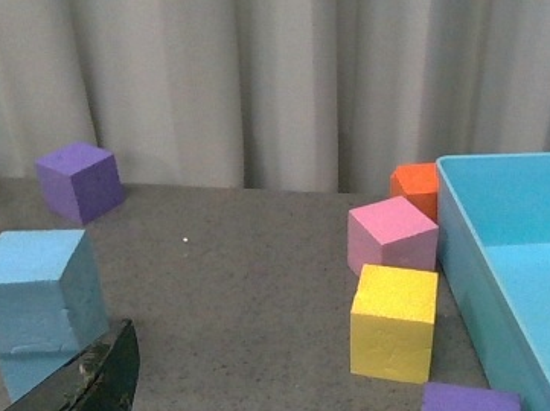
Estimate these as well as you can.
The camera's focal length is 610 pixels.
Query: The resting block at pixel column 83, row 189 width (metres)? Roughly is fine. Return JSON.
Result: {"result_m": 0.08}
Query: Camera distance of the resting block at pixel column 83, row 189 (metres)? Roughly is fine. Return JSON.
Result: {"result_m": 0.63}
